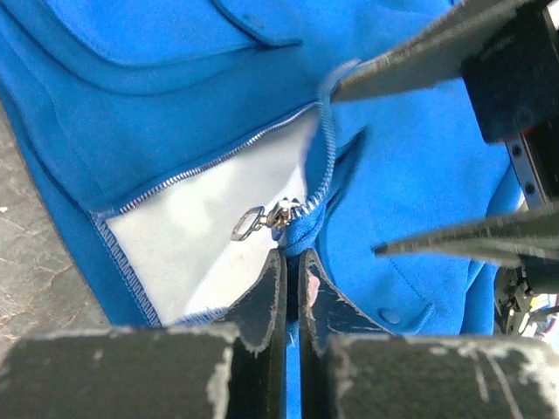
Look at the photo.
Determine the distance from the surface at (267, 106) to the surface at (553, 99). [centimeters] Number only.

17.5

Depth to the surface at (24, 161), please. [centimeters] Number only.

19.2

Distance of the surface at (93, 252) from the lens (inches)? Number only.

7.9

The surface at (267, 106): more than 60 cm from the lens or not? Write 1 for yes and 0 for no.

0

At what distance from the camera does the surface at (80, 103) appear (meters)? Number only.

0.205

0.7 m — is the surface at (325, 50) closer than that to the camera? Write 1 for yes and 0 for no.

1

